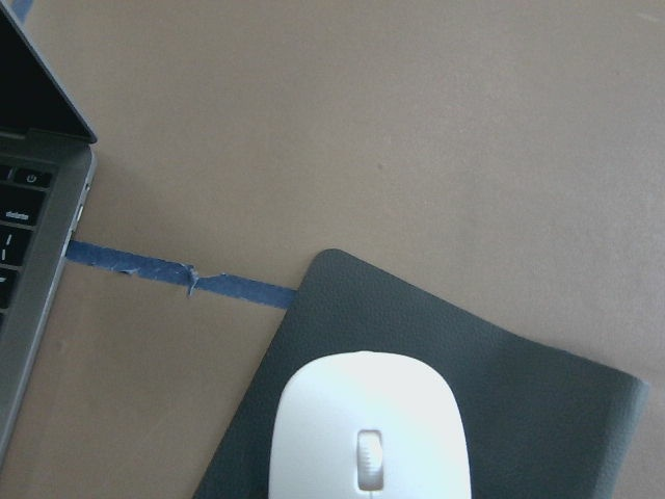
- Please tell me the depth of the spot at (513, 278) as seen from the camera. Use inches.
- Around 9.1 inches
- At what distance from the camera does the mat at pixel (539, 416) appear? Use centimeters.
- Around 21.1 centimeters
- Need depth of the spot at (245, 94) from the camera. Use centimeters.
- Around 24.7 centimeters
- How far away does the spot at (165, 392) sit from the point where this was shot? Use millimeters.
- Around 207 millimeters
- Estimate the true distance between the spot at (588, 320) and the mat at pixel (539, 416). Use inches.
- Around 2.1 inches
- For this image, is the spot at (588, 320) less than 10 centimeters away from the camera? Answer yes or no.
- No
